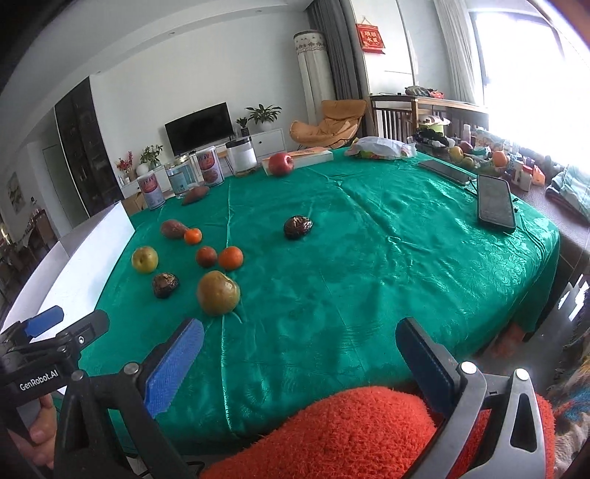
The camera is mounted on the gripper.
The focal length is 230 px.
**Let's figure out how wide the lone dark fruit located at (298, 227) is. No need to be exact.**
5 cm

**How far does the lone dark fruit located at (298, 227) lie from the point of view of this shot? No need to be exact.**
33 cm

**Which one is more in the foreground, the green-brown fruit located at (218, 292) or the orange fleece sleeve?**
the orange fleece sleeve

